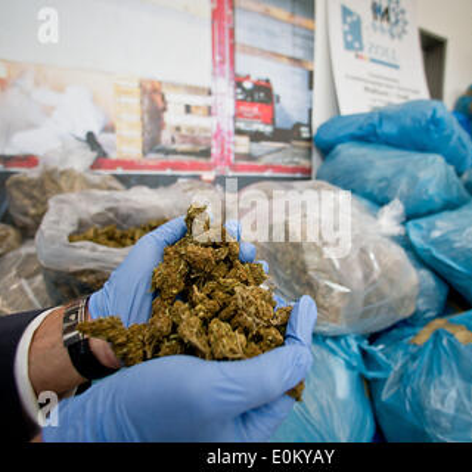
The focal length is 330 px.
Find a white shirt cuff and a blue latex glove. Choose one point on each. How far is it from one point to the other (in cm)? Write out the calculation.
White shirt cuff: pixel (25, 369), depth ≈ 23.6 cm
Blue latex glove: pixel (193, 394), depth ≈ 20.1 cm
Gap in the image plane ≈ 13.1 cm
Depth gap = 23.6 − 20.1 = 3.5 cm
Distance = √(gap in the image plane² + depth gap²) = √(13.1² + 3.5²) = 13.6 cm
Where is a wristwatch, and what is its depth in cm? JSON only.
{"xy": [81, 342], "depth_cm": 24.5}
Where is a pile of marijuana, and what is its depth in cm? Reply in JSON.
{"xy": [202, 304], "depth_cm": 24.5}
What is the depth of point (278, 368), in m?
0.225
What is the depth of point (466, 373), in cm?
36.7
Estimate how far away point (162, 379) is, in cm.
20.9
